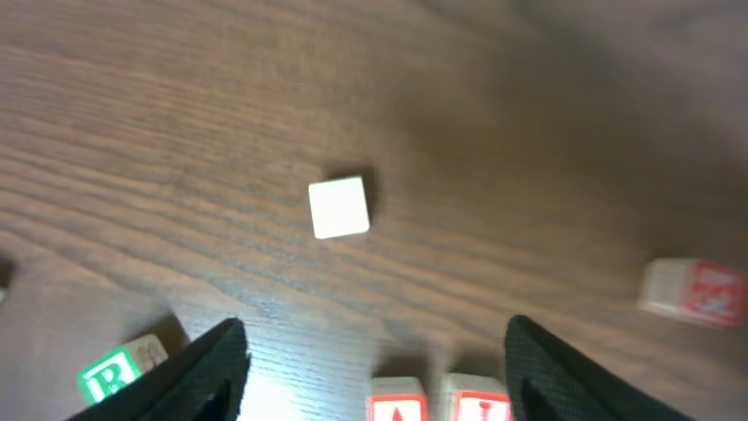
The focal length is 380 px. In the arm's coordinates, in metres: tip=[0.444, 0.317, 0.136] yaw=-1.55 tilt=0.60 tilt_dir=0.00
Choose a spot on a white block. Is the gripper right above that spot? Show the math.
White block: at (476, 397)
Where the gripper would land: (368, 303)
Gap right in the image ≈ 0.058 m
Gap up in the image ≈ -0.046 m
Image right, in the arm's axes = (cos(yaw), sin(yaw)) = (cos(-1.55), sin(-1.55)) = (0.021, -1.000)
Image up, in the arm's axes = (-sin(yaw), cos(yaw)) = (1.000, 0.021)
Move = gap right · image right + gap up · image up = 0.058 · (0.021, -1.000) + (-0.046) · (1.000, 0.021) = (-0.045, -0.059) m
Goal = tip + move = (0.444, 0.317) + (-0.045, -0.059) = (0.399, 0.258) m
Length of the move = √((-0.045)² + (-0.059)²) = 0.074 m
Lined up (within 0.02 m)? 0.074 ≥ 0.02, so no
